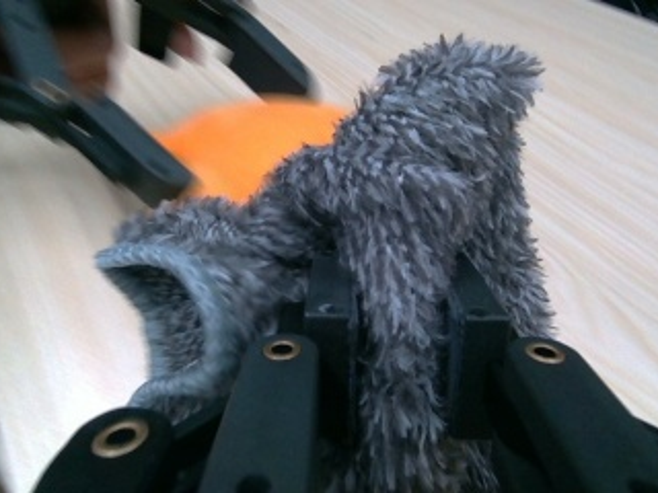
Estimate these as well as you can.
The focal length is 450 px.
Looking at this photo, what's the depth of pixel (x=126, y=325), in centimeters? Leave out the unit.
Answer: 21
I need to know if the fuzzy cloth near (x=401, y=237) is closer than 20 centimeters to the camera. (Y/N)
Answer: Y.
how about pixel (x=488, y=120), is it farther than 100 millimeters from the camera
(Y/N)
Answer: N.
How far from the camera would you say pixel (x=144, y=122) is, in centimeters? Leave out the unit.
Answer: 32
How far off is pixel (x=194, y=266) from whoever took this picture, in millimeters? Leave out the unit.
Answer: 94
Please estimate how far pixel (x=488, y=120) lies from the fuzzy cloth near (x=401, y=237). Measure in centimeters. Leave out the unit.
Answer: 3
